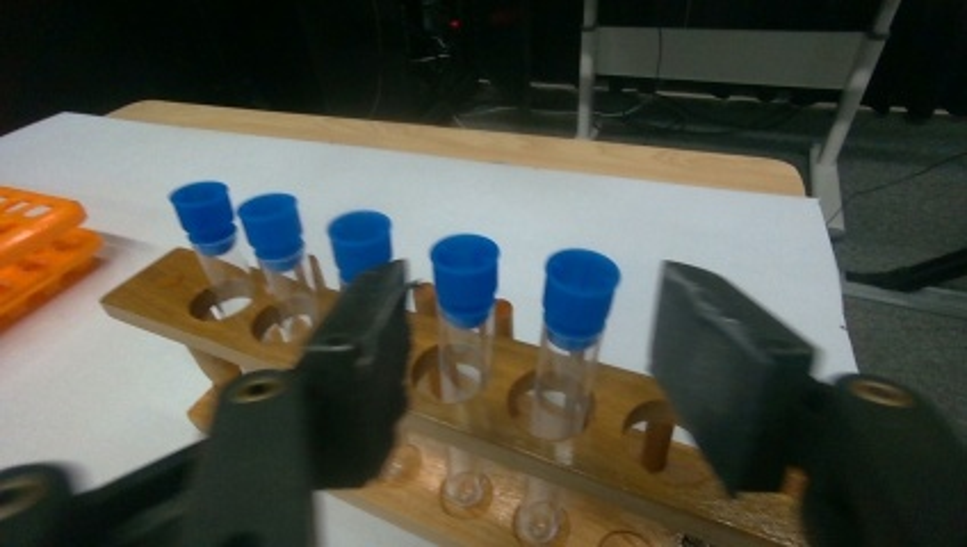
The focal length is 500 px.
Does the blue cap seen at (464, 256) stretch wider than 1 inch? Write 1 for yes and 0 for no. 0
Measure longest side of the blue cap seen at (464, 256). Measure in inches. Roughly 0.9 inches.
